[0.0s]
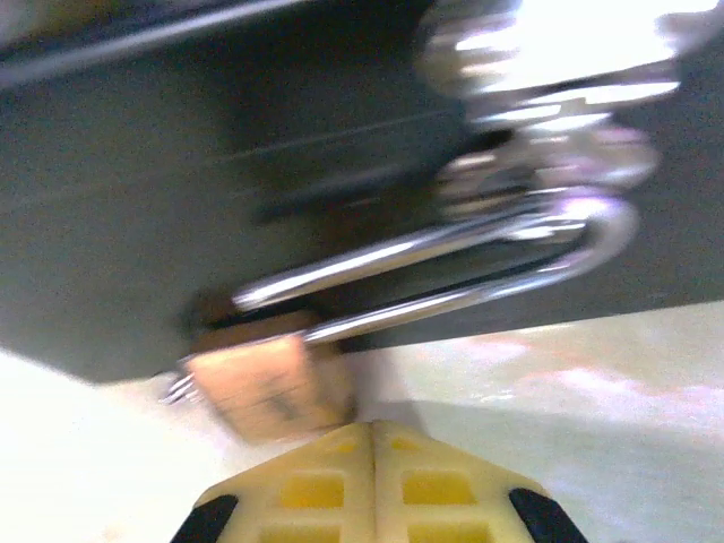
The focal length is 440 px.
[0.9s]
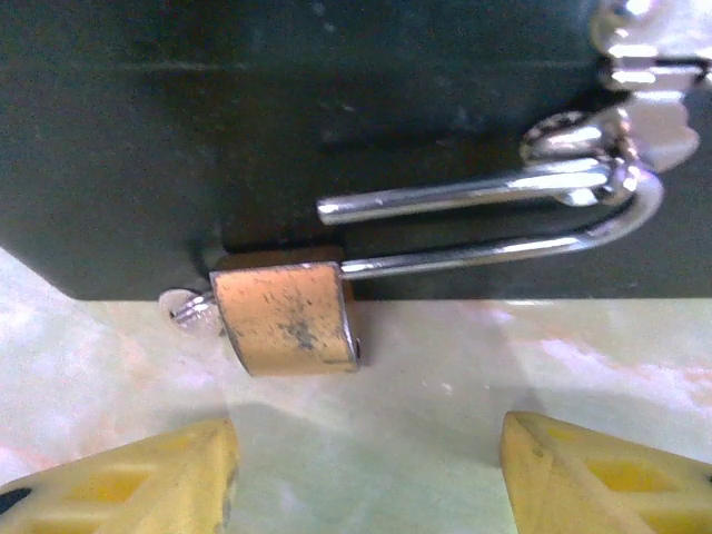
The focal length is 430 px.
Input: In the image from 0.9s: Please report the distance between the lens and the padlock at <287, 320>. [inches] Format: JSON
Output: {"result_in": 3.5}
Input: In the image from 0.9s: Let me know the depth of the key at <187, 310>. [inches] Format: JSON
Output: {"result_in": 4.2}
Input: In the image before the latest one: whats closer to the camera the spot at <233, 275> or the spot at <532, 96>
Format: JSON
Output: {"result": "spot at <532, 96>"}
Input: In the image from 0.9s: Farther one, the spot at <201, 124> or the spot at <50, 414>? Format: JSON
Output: {"result": "spot at <50, 414>"}
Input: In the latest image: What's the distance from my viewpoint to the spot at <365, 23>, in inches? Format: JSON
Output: {"result_in": 2.0}
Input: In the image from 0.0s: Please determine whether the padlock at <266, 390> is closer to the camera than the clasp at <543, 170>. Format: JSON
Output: {"result": false}
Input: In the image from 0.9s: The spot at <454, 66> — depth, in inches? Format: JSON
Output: {"result_in": 2.1}
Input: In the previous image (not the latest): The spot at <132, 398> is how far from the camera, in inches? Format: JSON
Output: {"result_in": 4.6}
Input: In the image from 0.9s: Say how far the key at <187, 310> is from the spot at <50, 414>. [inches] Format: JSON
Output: {"result_in": 1.5}
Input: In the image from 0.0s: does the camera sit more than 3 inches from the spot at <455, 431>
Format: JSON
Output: {"result": true}
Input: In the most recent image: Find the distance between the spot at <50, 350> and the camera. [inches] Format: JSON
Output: {"result_in": 4.2}
